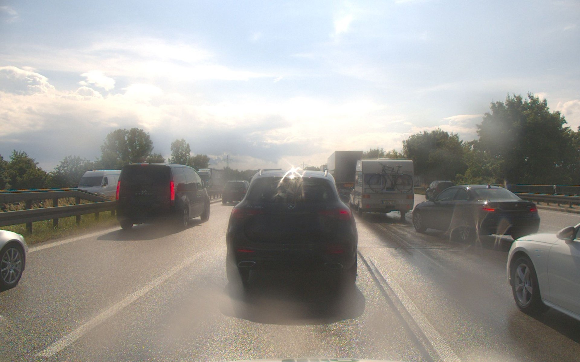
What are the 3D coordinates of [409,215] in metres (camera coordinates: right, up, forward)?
(4.64, -1.46, 19.74)

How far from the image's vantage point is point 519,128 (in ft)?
138

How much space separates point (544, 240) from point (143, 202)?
1093cm

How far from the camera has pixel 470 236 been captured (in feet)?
40.6

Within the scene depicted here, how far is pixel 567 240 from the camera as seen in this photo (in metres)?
5.21

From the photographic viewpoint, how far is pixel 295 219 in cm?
629

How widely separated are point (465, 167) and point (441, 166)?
436cm

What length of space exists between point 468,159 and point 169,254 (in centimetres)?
5944

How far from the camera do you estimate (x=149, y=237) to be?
12.9 m

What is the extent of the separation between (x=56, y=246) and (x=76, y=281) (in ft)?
14.5

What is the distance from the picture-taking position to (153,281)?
734 centimetres

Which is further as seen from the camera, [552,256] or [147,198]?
[147,198]

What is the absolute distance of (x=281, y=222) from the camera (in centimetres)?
635

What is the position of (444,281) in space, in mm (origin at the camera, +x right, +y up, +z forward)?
(2287, -1508, 7463)

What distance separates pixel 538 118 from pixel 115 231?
126 feet

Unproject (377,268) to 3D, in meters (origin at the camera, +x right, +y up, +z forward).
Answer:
(1.46, -1.52, 8.61)

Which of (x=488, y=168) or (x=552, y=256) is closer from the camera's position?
(x=552, y=256)

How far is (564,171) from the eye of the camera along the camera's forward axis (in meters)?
42.3

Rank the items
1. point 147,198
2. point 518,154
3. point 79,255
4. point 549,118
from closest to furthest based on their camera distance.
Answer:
point 79,255 → point 147,198 → point 549,118 → point 518,154

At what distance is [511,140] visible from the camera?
1676 inches

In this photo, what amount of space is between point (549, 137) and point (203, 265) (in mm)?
41834

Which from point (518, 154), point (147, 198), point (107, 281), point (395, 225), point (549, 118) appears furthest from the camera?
point (518, 154)

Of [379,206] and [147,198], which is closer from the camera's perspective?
[147,198]
